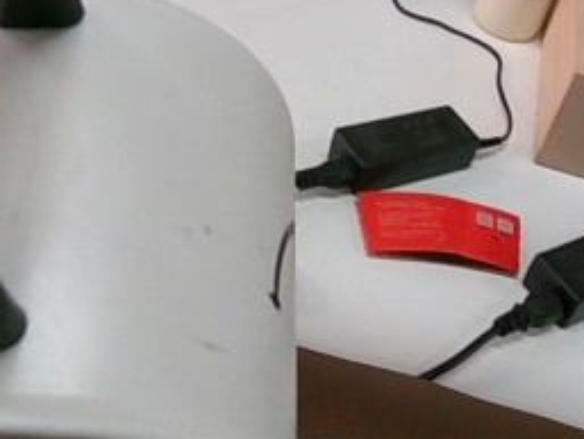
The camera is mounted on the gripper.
The depth of the point at (228,258) is 13 cm.
From the look of it, the point at (405,292) is 57 cm from the camera.
Taking depth into account, the point at (364,203) and the cup at (53,290) are 50 cm apart.
The point at (364,203) has a depth from the camera of 61 cm.
The camera depth at the cup at (53,290) is 12 cm.
The point at (135,67) lies at roughly 14 cm from the camera.
From the lens, the point at (71,426) is about 11 cm away.
